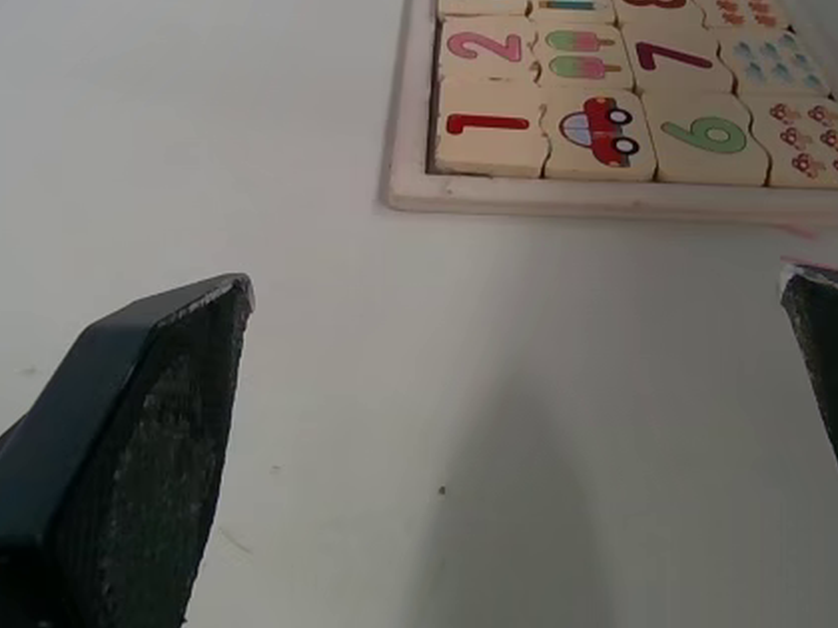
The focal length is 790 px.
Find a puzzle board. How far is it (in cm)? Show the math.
Location: (611, 56)
Opposite edges: (404, 45), (835, 60)
Apparent size = √((835 − 404)² + (60 − 45)²) = 431 px
Real size ≈ 13.1 cm
Depth = focal length × real size / apparent size = 790 × 13.1 / 431 = 24.0 cm
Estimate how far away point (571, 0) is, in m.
0.254
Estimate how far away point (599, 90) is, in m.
0.216
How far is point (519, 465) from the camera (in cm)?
13.8
